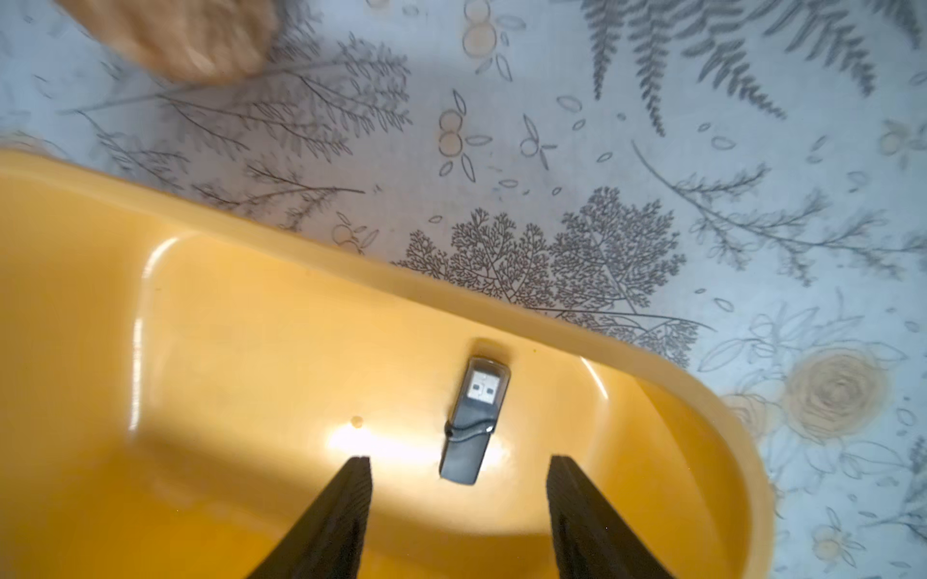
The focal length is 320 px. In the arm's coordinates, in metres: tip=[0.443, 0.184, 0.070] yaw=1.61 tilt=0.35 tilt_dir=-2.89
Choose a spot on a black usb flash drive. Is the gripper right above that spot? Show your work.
Black usb flash drive: at (468, 429)
Where the gripper would land: (468, 404)
Error right in the image ≈ 0.000 m
Error up in the image ≈ -0.010 m
Image right, in the arm's axes = (cos(yaw), sin(yaw)) = (cos(1.61), sin(1.61)) = (-0.039, 0.999)
Image up, in the arm's axes = (-sin(yaw), cos(yaw)) = (-0.999, -0.039)
Move = error right · image right + error up · image up = 0.000 · (-0.039, 0.999) + (-0.010) · (-0.999, -0.039) = (0.010, 0.000) m
New position = tip + move = (0.443, 0.184) + (0.010, 0.000) = (0.453, 0.184) m
Distance to move = √(0.010² + 0.000²) = 0.010 m
Lined up (within 0.02 m)? 0.010 < 0.02, so yes
